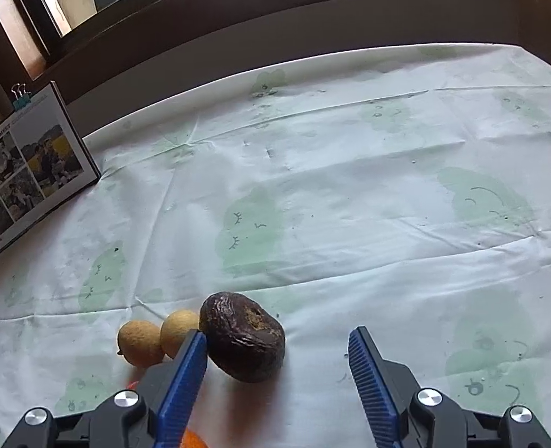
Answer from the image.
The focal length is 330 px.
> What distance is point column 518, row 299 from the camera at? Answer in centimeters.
About 12.2 centimeters
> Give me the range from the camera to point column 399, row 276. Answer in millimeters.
About 154 millimeters
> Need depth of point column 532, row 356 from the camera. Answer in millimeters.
About 101 millimeters
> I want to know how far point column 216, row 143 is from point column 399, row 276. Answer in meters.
About 0.220 meters
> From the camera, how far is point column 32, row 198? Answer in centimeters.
About 33.6 centimeters
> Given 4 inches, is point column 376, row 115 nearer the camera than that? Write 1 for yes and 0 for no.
0
